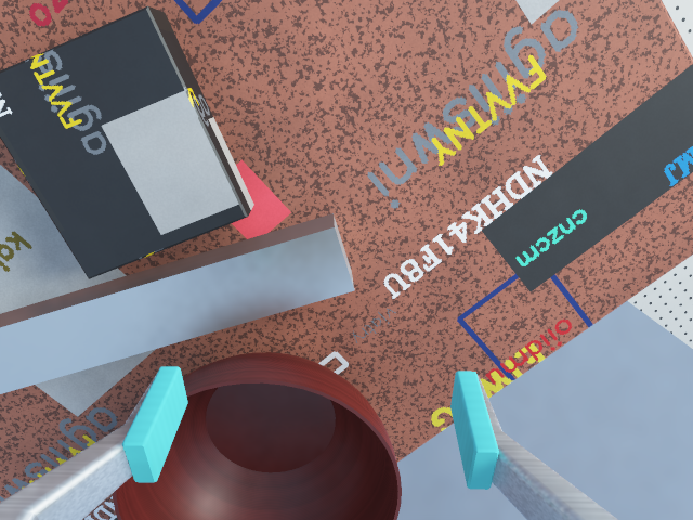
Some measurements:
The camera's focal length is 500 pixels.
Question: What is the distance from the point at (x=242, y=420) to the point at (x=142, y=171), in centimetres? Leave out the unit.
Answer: 12.2

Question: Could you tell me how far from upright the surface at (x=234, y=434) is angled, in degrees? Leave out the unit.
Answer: 90

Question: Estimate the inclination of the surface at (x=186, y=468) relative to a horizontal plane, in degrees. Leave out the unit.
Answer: 49

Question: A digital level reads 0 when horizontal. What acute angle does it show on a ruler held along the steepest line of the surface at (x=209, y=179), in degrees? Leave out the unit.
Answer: 0

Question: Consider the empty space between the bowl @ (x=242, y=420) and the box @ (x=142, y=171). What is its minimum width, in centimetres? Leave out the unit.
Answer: 4.7

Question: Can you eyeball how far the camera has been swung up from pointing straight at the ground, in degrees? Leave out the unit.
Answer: 21

